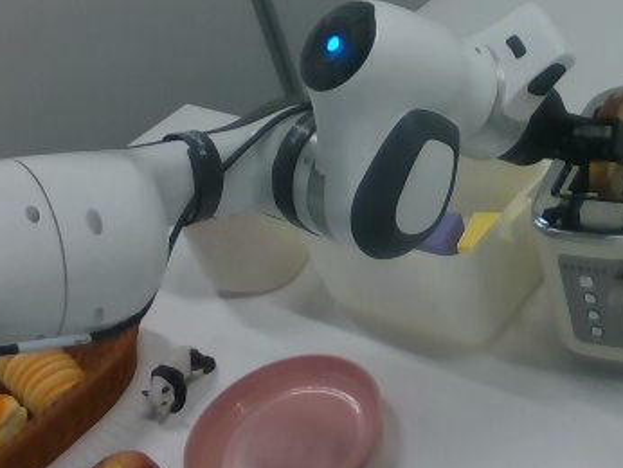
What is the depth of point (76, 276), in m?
0.587
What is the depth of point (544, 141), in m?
0.886
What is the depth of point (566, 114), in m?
0.901
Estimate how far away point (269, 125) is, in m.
0.822
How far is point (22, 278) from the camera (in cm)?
57.5
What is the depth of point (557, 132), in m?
0.892
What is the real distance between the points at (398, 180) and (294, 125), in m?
0.110
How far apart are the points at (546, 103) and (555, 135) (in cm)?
3.0
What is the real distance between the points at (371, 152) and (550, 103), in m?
0.192
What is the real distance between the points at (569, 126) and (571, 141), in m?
0.014
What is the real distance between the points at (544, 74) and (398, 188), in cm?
15.3
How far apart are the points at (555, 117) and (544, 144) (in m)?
0.024
